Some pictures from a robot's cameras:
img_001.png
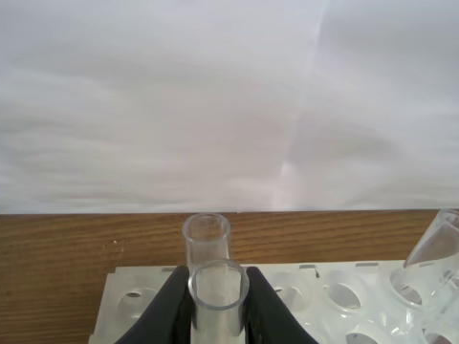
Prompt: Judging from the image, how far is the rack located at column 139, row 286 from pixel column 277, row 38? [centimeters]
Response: 18 centimetres

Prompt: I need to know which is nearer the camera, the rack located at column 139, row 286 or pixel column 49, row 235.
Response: The rack located at column 139, row 286

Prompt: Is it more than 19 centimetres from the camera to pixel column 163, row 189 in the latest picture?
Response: Yes

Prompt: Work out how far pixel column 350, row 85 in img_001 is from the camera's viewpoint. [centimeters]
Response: 25 centimetres

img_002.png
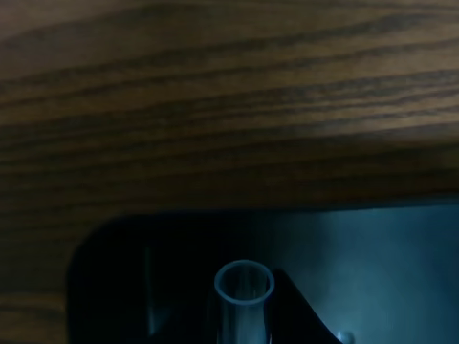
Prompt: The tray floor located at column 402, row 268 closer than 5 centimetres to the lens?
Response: No

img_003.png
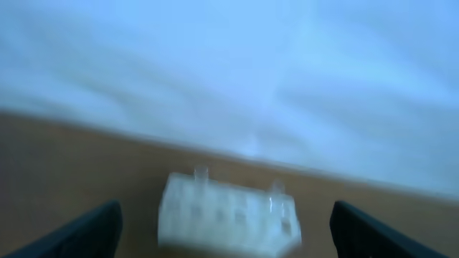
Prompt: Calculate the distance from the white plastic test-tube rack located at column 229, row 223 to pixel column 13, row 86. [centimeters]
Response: 45 centimetres

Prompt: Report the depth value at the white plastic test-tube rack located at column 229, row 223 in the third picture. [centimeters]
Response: 30 centimetres

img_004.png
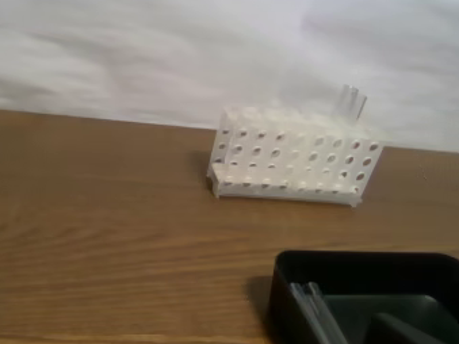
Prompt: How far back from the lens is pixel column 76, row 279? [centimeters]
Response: 34 centimetres

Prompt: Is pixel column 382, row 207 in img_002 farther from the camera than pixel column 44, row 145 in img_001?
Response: No

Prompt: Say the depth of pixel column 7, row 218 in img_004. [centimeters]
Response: 38 centimetres

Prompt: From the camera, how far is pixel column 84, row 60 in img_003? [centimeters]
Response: 37 centimetres

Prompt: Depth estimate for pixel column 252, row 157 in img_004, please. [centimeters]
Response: 50 centimetres

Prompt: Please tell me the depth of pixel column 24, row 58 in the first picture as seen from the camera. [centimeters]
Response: 21 centimetres

